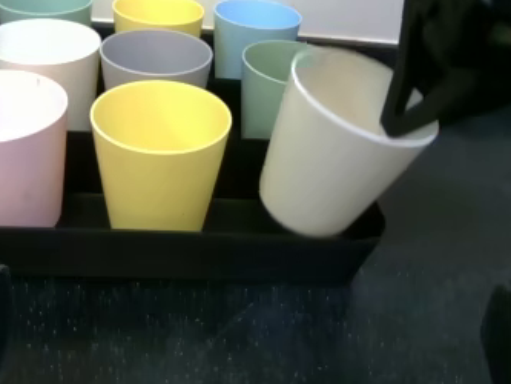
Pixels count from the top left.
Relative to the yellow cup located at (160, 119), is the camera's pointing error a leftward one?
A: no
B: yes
A
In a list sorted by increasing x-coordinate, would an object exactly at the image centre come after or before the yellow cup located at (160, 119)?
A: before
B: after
B
